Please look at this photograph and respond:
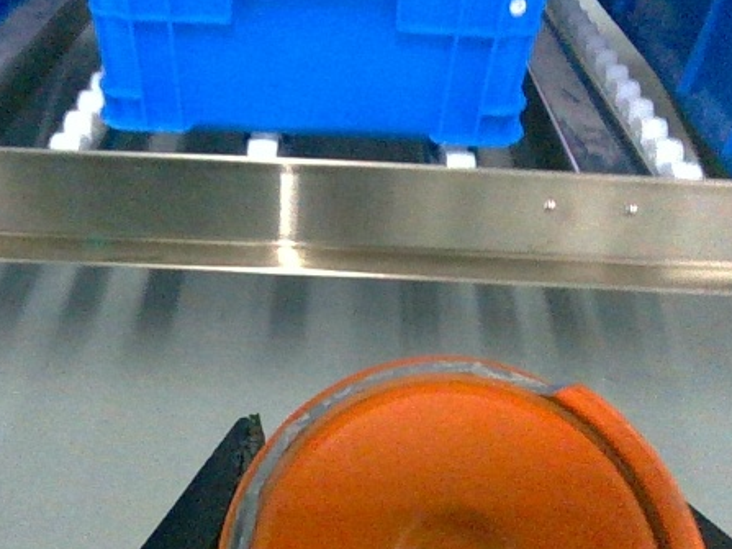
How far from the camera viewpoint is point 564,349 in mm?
804

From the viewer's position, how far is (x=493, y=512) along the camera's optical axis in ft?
0.20

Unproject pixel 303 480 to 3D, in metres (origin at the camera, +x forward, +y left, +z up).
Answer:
(0.064, 0.006, -0.021)

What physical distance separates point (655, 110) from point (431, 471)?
621 millimetres

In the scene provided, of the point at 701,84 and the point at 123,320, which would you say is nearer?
the point at 701,84

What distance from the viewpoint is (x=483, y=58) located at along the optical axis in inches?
18.37

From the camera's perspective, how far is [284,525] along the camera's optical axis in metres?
0.06

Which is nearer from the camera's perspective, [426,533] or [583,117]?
[426,533]

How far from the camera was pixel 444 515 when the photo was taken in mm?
62

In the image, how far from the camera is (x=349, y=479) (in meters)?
0.06

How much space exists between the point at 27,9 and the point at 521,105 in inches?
19.02

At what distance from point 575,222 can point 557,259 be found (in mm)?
30

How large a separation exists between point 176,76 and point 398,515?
449 mm

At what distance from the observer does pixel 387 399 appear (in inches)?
2.62

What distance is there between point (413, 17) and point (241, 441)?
1.322ft

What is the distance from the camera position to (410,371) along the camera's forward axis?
7.0 cm

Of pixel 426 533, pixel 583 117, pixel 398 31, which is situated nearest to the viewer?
pixel 426 533

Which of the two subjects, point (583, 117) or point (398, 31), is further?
point (583, 117)

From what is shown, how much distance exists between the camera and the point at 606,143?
50.7 cm

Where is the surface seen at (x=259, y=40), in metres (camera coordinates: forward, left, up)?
(0.441, 0.071, 0.153)

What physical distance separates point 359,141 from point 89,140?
196mm

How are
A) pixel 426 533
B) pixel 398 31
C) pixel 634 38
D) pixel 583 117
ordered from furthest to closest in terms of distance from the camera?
pixel 634 38 > pixel 583 117 > pixel 398 31 > pixel 426 533

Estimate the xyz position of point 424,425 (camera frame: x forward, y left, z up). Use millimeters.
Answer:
(65, -6, -15)
